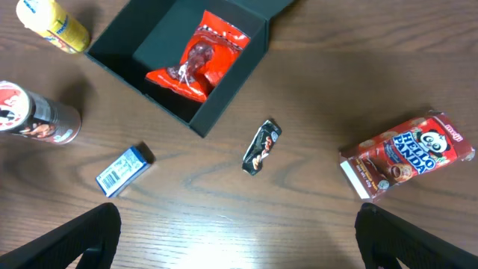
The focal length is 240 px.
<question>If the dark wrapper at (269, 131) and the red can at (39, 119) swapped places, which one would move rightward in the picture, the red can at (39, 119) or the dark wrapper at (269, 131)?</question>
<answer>The red can.</answer>
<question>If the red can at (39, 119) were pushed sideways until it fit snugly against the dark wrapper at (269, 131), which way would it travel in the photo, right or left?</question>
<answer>Right.</answer>
